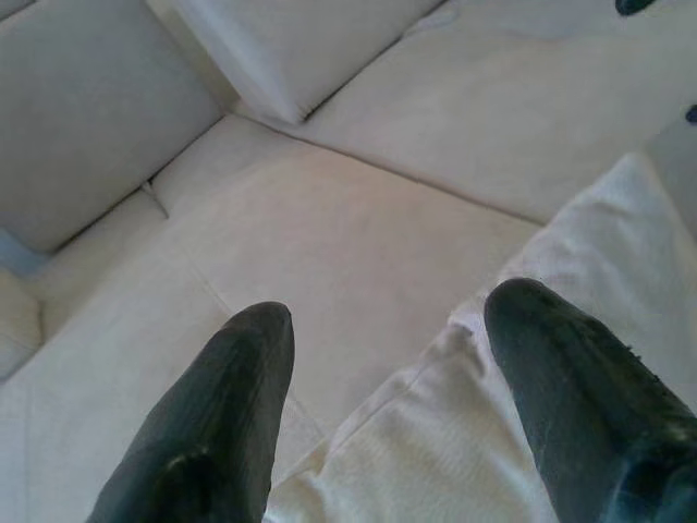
the sofa seat at x=326, y=252 camera depth: 0.54 m
pillow pixel: x=468, y=436
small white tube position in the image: no small white tube in this image
